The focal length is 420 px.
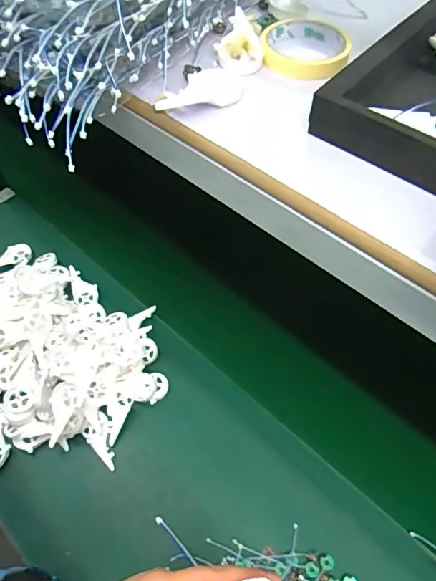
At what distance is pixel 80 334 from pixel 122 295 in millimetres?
121

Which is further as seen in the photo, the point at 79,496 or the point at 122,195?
the point at 122,195

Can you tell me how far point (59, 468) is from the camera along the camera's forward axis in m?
0.640

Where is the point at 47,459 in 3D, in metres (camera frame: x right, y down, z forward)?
(-0.267, 0.262, 0.647)

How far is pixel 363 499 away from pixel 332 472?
5.3 cm

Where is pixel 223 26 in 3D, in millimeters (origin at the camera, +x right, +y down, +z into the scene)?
(4, -285, 461)

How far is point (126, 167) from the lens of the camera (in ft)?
3.070

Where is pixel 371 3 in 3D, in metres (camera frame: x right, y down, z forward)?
(0.187, -0.354, 0.534)

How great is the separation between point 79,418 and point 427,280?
542mm

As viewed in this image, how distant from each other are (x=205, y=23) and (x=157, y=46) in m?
0.088

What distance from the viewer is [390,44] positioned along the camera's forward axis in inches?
15.51

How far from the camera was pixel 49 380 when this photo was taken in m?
0.678

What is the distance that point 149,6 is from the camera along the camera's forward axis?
0.373 meters

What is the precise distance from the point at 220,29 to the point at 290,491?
0.590 metres

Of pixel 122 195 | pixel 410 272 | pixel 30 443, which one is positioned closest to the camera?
pixel 410 272

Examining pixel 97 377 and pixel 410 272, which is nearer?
pixel 410 272

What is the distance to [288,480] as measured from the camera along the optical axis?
0.604m

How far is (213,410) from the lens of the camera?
2.188 feet

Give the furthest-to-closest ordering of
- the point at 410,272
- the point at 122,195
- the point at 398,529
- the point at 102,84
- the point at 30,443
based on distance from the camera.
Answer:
the point at 122,195 > the point at 30,443 > the point at 398,529 > the point at 102,84 > the point at 410,272

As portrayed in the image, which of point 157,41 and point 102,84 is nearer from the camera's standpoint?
point 102,84

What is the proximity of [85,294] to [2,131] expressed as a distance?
0.357 metres

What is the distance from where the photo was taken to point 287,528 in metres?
0.582

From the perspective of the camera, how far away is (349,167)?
0.363 m
